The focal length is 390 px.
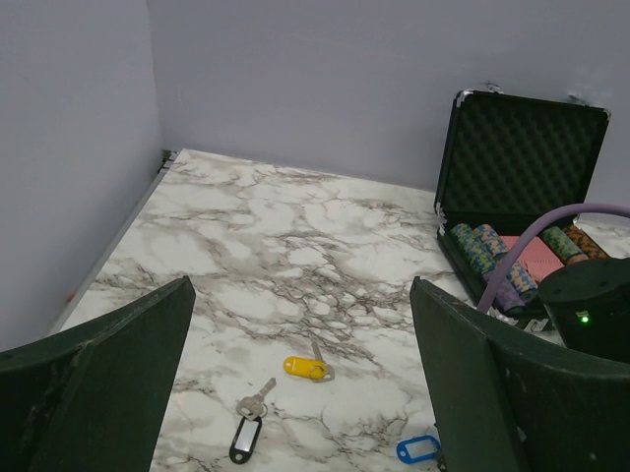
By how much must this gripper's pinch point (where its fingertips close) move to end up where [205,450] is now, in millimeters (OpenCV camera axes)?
(-99, 179, 210)

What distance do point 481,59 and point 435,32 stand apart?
9.3 cm

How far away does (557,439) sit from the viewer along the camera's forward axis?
6.1 cm

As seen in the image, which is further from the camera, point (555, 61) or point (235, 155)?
point (235, 155)

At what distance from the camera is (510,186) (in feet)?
2.237

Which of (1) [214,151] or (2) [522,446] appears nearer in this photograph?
(2) [522,446]

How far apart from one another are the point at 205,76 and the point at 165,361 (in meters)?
0.665

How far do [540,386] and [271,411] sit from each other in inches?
14.88

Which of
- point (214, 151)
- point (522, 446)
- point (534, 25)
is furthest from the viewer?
point (214, 151)

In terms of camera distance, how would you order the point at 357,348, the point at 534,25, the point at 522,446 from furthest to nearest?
the point at 534,25
the point at 357,348
the point at 522,446

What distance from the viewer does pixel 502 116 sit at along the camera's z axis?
24.60 inches

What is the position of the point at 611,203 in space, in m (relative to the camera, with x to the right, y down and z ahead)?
(0.620, -0.079, 0.803)

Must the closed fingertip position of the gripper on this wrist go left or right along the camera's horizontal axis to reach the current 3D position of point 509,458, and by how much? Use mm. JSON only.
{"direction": "right", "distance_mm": 44}

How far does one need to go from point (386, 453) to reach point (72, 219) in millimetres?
464

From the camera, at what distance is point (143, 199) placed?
2.077ft

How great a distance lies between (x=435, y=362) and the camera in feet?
0.398

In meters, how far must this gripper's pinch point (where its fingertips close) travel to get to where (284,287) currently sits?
0.386

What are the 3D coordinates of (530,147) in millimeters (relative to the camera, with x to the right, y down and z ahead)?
(366, -162, 659)

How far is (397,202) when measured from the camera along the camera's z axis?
74.3 cm

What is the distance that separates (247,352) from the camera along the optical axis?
0.446 m

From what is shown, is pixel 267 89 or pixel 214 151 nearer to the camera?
pixel 267 89

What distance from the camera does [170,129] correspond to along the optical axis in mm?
745

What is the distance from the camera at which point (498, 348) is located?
82mm

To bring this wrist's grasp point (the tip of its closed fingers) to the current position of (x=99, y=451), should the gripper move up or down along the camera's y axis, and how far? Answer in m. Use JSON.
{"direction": "down", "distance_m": 0.029}

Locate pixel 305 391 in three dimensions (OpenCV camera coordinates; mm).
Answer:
(-13, 166, 421)

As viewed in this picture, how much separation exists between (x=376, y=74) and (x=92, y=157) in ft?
1.537

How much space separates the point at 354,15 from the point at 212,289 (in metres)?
0.479
